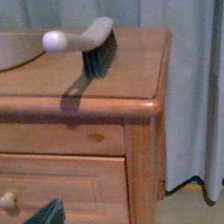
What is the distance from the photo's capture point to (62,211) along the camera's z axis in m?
0.10

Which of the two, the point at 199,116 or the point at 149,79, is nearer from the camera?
the point at 149,79

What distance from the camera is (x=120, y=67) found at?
526 mm

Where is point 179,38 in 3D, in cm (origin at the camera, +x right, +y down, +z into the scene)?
(16.4, -17.9, 79.3)

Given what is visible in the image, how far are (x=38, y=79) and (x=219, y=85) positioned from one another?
0.45 meters

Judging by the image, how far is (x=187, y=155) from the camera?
3.140 ft

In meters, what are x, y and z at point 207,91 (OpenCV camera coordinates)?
(0.251, -0.055, 0.844)

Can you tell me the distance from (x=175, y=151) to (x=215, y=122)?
0.17 meters

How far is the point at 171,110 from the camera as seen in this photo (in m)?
0.88

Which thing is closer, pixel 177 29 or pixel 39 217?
pixel 39 217

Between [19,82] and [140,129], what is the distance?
0.19m

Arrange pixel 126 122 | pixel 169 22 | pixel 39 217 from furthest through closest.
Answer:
pixel 169 22, pixel 126 122, pixel 39 217

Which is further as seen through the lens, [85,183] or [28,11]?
[28,11]

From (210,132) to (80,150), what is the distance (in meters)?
0.49

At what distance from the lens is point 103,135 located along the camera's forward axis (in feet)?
1.52

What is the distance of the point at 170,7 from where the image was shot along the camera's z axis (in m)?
0.76

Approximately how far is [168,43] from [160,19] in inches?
5.11

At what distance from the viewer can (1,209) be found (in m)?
0.57

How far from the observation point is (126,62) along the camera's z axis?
0.55 m

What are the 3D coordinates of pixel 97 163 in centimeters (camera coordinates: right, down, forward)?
(-2.1, 7.7, 48.9)

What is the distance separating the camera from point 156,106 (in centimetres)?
41.9

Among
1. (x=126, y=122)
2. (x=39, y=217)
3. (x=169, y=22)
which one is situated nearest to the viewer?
(x=39, y=217)

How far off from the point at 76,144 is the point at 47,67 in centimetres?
14.6
